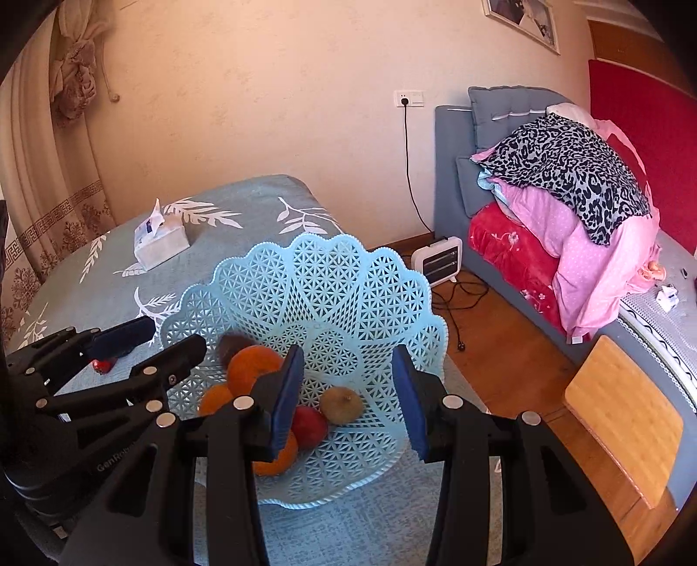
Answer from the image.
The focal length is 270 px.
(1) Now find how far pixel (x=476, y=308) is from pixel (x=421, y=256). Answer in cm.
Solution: ~38.1 cm
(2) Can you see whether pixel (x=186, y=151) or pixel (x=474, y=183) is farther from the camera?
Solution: pixel (x=474, y=183)
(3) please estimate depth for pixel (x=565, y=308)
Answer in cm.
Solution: ~77.9 cm
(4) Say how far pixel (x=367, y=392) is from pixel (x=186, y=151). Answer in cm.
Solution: ~120.1 cm
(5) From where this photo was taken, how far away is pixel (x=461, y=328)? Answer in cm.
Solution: ~113.2 cm
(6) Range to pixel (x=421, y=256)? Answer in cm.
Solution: ~120.7 cm
